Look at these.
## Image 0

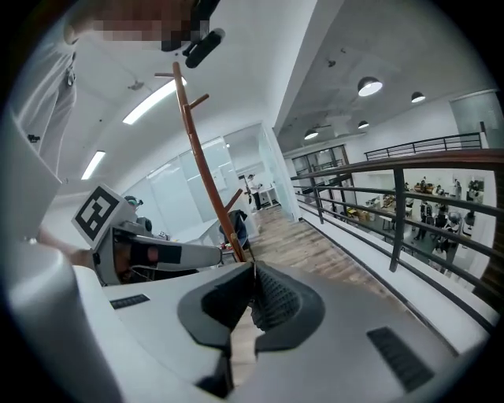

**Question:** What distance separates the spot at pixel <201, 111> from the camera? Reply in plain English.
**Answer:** Maybe 2.21 m.

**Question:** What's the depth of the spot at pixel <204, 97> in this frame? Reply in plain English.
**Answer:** Approximately 0.35 m.

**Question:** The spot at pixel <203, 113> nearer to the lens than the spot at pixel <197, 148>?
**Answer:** no

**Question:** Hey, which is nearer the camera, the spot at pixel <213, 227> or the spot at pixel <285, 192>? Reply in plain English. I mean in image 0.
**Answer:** Pretty sure it's the spot at pixel <213, 227>.

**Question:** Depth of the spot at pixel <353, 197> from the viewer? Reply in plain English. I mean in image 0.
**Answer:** Maybe 6.17 m.

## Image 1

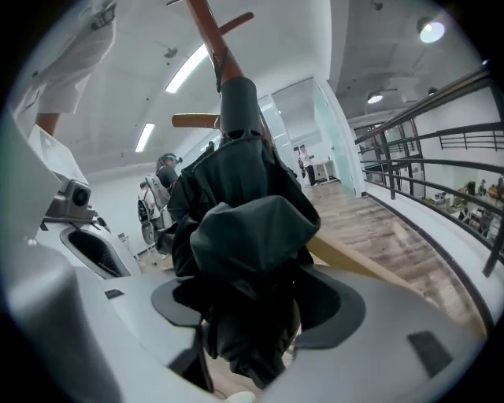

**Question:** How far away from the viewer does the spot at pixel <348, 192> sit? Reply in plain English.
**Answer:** That's 2.19 m.

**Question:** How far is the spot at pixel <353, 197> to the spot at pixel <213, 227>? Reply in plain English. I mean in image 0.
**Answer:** About 8.05 m apart.

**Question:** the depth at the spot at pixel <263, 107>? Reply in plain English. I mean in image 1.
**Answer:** Approximately 2.05 m.

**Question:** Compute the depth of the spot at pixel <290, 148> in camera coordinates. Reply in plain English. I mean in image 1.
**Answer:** About 2.09 m from the camera.

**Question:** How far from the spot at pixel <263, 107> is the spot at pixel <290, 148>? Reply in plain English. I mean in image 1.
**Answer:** It comes to 1.04 m.

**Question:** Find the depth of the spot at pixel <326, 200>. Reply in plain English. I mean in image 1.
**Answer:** Close to 2.28 m.

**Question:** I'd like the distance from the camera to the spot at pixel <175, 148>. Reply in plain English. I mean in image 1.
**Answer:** It's roughly 3.33 m from the lens.

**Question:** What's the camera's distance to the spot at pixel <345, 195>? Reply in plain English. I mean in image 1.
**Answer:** That's 2.10 m.

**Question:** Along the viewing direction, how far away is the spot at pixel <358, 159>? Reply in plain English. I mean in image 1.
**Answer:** 1.59 m.

